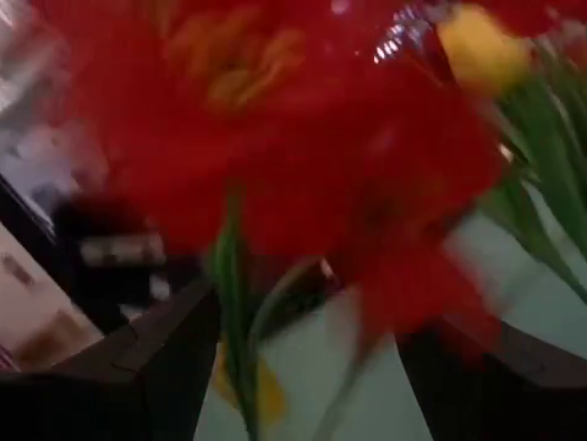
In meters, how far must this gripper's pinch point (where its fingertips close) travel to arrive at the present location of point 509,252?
0.48

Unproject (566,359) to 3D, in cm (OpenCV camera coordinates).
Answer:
(4.4, 2.2, 6.6)

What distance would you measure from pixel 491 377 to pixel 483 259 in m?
0.51

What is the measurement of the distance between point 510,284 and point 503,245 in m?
0.08

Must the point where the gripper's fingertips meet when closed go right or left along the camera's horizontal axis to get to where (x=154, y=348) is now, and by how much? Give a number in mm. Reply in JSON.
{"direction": "left", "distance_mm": 27}

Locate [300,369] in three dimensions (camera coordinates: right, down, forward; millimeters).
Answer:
(9, 203, 544)

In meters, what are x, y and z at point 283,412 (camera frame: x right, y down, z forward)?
(-0.013, 0.237, 0.491)

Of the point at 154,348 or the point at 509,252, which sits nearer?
the point at 154,348

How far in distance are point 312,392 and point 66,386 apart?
497mm

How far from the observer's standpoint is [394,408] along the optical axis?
0.41m

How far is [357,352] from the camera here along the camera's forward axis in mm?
508

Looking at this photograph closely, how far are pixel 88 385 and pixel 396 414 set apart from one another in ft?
1.38

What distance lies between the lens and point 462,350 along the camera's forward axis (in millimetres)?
75

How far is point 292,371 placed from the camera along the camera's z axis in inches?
21.53

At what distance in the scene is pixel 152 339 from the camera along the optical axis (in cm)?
6.6

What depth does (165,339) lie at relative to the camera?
66 millimetres

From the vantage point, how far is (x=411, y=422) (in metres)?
0.39

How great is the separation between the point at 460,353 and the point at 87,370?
0.06 meters

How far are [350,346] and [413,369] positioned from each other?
453mm

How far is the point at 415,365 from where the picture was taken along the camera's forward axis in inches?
3.65

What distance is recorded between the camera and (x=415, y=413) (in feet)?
1.29
